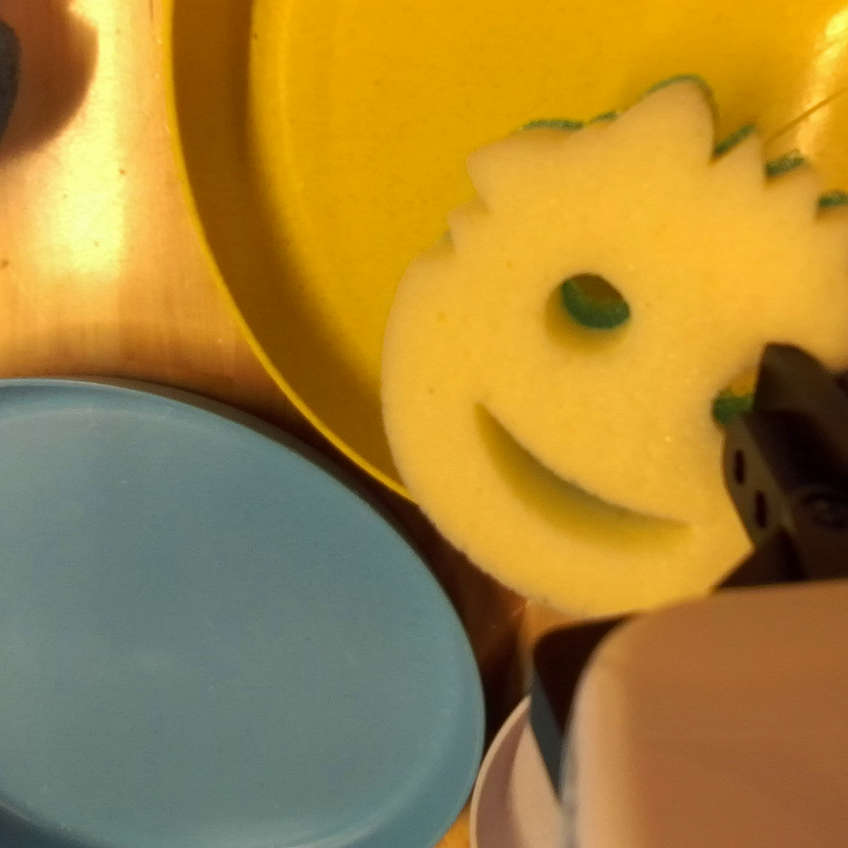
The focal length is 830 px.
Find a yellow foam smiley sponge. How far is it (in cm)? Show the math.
Location: (642, 392)
Endpoints: (474, 562), (751, 132)
Size in the image = √((751 - 474)² + (562 - 132)²) = 511 px
Physical size ≈ 9.4 cm
Distance from the camera = focal length · physical size / size in the image = 830 · 9.4 / 511 = 15.3 cm
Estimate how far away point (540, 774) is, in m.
0.33
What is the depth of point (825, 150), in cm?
21.5
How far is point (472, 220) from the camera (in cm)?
14.7
